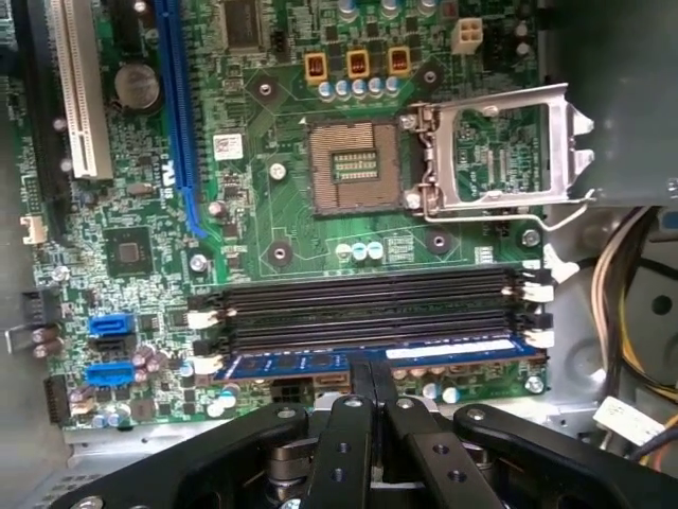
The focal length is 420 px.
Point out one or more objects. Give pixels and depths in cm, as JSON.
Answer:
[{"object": "green motherboard", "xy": [319, 212], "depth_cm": 19.2}]

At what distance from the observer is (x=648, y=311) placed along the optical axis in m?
0.209

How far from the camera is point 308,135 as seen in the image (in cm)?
19.0

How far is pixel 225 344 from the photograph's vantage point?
7.52 inches

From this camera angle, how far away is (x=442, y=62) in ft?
0.613

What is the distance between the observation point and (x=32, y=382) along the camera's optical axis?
0.636 feet

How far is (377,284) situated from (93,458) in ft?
0.561

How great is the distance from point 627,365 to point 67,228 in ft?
0.902

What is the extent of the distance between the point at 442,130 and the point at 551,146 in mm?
45

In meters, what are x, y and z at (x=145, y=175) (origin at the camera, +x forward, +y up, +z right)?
(0.193, 0.039, -0.090)

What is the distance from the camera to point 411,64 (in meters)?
0.187

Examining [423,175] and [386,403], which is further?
[423,175]

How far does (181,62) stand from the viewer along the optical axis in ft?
0.593

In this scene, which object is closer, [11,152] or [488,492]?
[488,492]

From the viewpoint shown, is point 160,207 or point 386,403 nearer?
point 386,403

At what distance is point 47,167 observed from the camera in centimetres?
18.4

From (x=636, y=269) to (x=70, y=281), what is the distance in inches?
10.53

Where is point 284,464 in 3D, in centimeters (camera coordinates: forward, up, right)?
(10.5, -5.2, -1.4)
